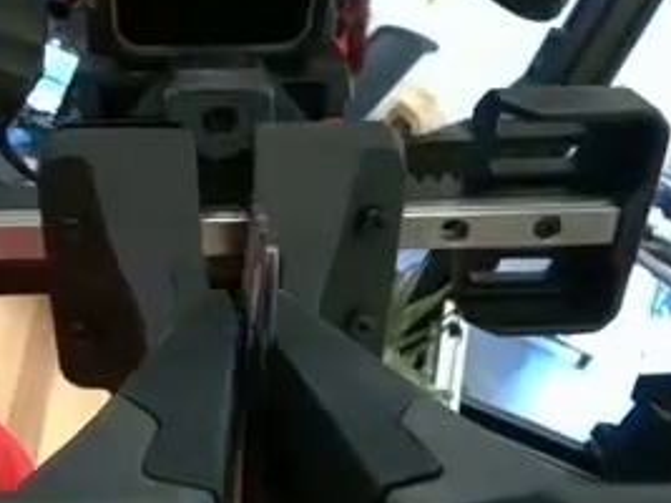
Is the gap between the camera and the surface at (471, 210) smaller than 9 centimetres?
No.
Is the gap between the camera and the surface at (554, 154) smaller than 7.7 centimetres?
No.
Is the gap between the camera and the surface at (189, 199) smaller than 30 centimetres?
Yes.
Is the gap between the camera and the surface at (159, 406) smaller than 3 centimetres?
No.
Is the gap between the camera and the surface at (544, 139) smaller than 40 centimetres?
Yes.
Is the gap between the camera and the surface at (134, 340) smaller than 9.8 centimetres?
No.
